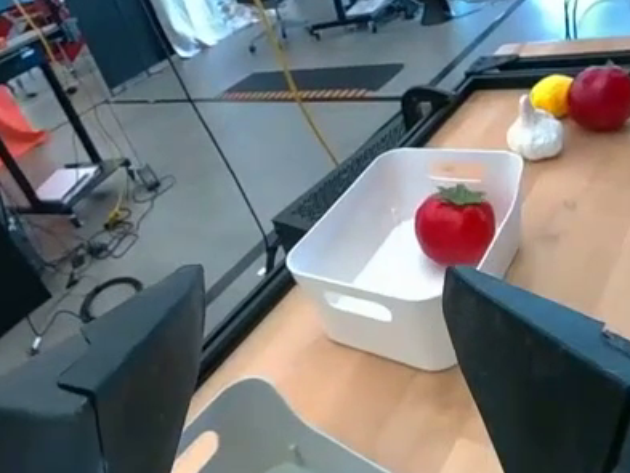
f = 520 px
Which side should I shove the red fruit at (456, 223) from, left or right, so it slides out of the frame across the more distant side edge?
Right.
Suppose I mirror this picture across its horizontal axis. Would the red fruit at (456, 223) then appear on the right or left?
Right.
